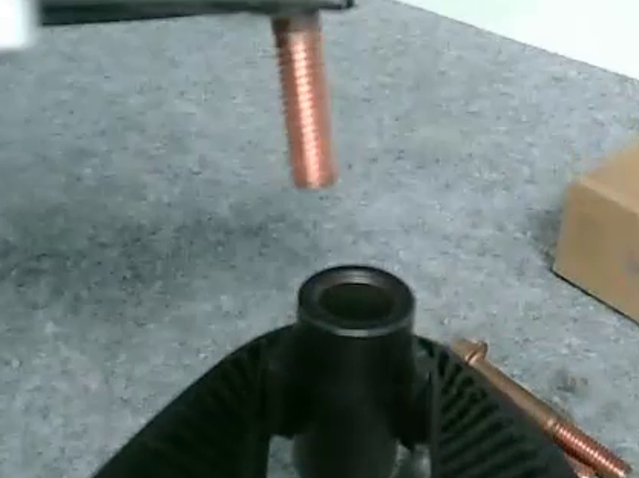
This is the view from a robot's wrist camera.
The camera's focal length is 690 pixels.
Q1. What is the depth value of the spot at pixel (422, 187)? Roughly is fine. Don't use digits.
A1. Thirty-six centimetres.

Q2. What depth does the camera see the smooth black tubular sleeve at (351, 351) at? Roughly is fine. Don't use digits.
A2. Eleven centimetres.

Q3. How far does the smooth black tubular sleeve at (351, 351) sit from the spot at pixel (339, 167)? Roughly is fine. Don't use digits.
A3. Twenty-eight centimetres.

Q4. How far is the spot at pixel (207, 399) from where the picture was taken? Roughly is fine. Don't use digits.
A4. Ten centimetres.

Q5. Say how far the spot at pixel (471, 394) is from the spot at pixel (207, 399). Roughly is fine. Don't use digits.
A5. Four centimetres.

